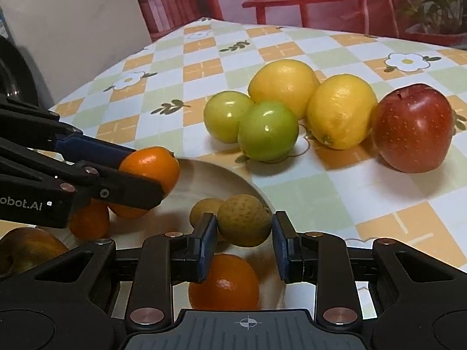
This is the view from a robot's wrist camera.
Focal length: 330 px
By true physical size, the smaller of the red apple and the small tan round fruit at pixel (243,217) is the small tan round fruit.
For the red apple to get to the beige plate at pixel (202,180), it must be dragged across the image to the left.
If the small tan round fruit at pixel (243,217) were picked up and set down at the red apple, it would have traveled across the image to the right.
